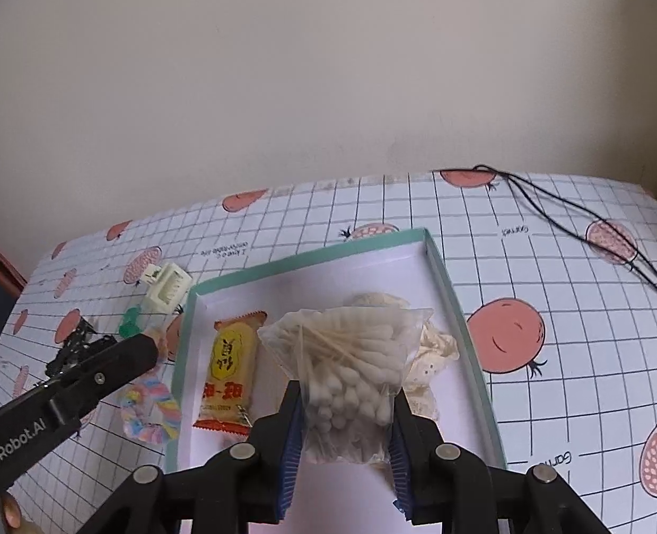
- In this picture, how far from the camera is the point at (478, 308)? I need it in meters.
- About 0.237 meters from the camera.
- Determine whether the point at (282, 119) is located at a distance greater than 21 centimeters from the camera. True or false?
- true
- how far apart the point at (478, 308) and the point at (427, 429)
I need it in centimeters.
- Looks like 17.8 centimeters.
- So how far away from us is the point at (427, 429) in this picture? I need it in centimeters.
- Looks like 8.4 centimeters.
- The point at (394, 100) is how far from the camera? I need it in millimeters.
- Estimated at 357 millimeters.
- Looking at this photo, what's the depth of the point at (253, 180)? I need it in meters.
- 0.483 meters from the camera.
